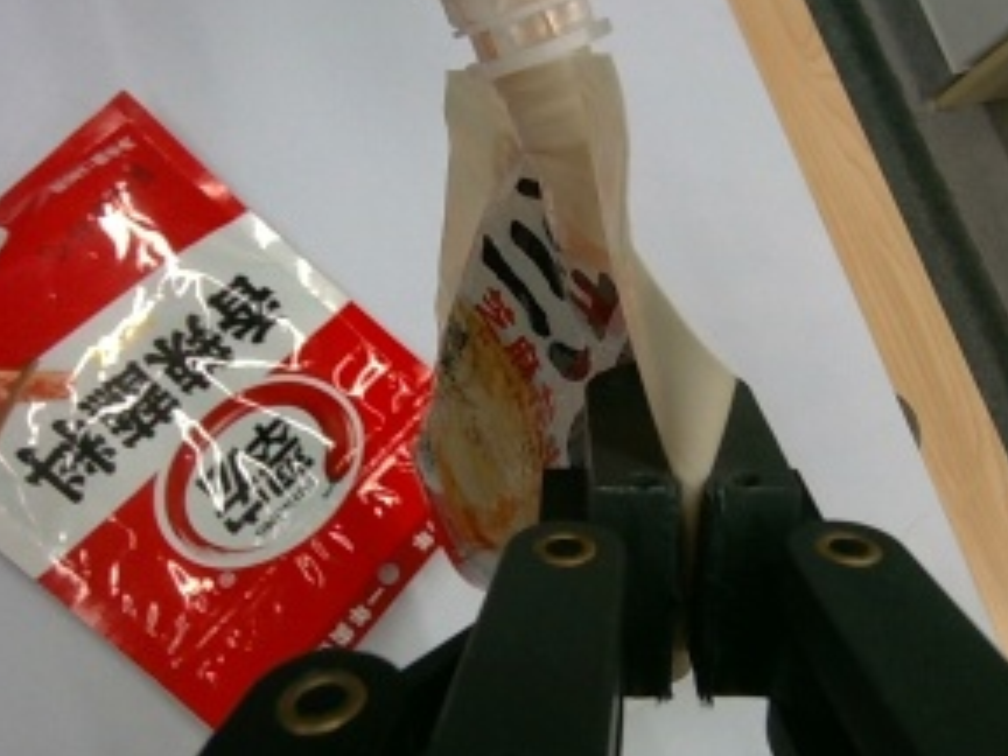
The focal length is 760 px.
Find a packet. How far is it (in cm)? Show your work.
Position in the image: (152, 425)
Opposite edges: (23, 569), (307, 259)
Size in the image = √((307 - 23)² + (569 - 259)²) = 420 px
Physical size ≈ 15.6 cm
Distance from the camera = focal length × physical size / size in the image = 760 × 15.6 / 420 = 28.2 cm
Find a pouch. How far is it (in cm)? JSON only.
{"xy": [530, 369], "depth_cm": 13.5}
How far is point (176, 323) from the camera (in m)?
0.302
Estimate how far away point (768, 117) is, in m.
0.464
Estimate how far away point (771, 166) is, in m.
0.454
